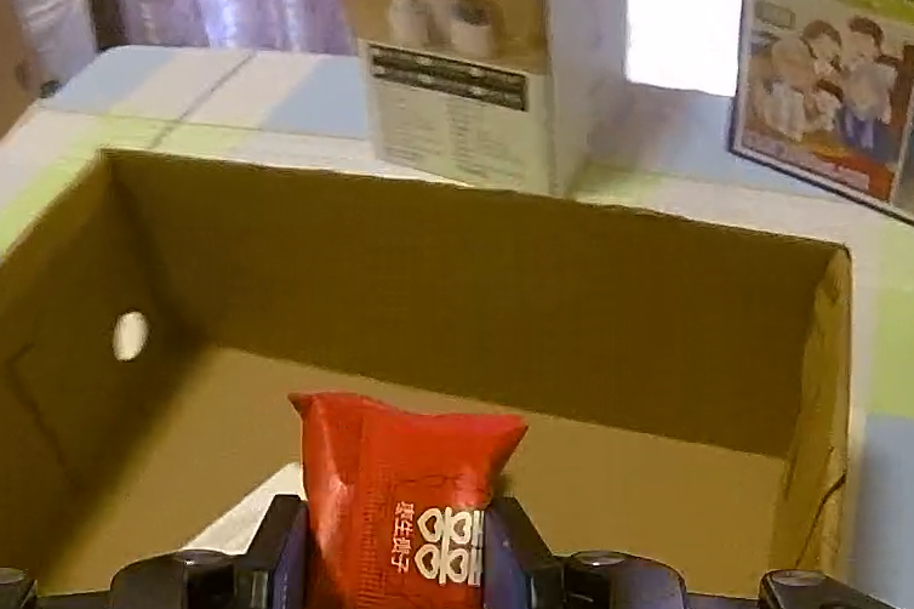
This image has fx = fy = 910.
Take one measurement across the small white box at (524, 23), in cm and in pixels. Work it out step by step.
Physical span ≈ 17.1 cm
Edges: (350, 23), (624, 23)
Span in the image = 624 - 350 = 274 px
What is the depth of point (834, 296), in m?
0.291
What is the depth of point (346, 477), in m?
0.136
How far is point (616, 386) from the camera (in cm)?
39.5
